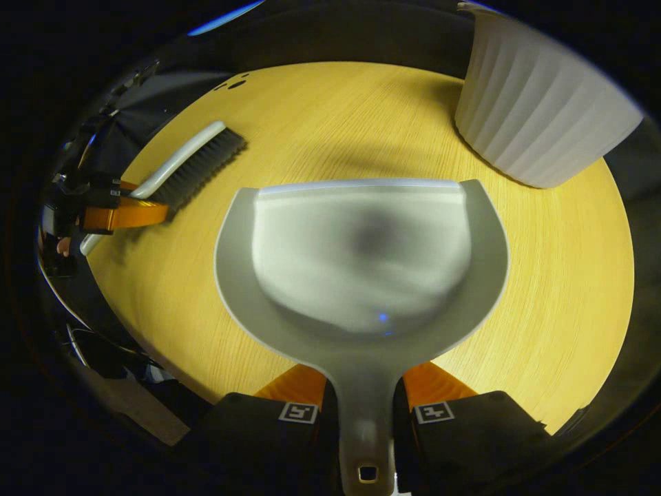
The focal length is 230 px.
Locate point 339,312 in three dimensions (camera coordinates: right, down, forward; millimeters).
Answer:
(6, 53, 154)

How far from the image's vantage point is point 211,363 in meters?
0.167

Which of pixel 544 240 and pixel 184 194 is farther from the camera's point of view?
pixel 184 194

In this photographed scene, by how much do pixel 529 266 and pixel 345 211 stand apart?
0.179 m

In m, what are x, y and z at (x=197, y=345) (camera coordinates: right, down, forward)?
(-0.140, 0.108, 0.174)

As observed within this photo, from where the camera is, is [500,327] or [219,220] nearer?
[500,327]

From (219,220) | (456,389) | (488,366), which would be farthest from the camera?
(219,220)

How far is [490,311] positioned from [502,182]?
169mm

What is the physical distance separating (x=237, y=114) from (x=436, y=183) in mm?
344

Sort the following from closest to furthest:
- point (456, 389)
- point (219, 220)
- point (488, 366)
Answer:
1. point (456, 389)
2. point (488, 366)
3. point (219, 220)

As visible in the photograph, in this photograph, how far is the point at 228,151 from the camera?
22.2 cm

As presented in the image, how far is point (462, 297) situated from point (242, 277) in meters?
0.164

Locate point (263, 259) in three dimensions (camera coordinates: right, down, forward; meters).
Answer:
(-0.056, 0.010, 0.177)

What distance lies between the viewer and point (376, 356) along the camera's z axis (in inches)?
4.47

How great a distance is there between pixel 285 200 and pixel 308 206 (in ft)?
0.072

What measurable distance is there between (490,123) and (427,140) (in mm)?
79

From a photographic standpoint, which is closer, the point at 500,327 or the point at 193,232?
the point at 500,327

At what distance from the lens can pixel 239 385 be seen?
158 mm

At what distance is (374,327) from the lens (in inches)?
5.72

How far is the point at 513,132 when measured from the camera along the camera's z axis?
11.6 centimetres

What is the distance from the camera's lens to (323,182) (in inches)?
6.79

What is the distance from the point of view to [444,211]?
0.517 ft

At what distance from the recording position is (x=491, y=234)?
0.415 ft
